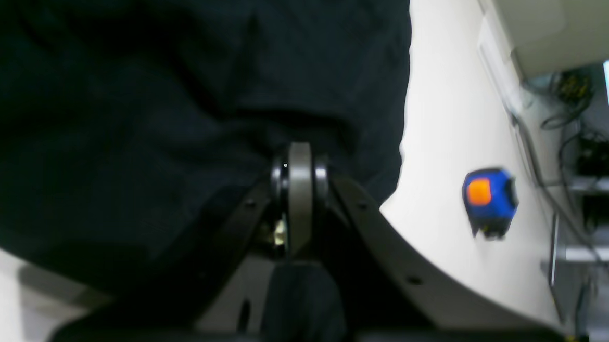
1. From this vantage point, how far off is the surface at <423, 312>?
1.9 inches.
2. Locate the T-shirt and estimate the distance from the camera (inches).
<126, 116>, 5.7 inches
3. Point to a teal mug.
I can't tell, because I don't see any teal mug.
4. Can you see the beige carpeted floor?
Nope.
